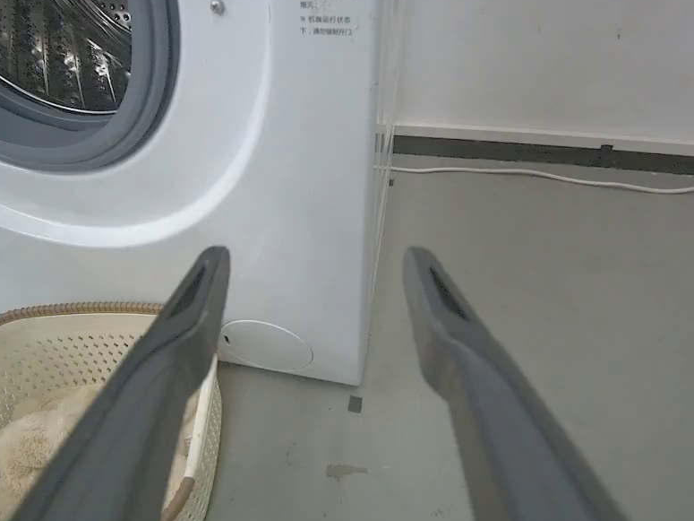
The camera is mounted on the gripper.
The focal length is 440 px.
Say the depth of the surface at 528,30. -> 715 millimeters
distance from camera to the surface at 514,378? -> 80 millimeters
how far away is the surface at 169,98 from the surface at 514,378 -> 317 millimeters
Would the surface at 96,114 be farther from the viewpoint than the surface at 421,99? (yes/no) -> No
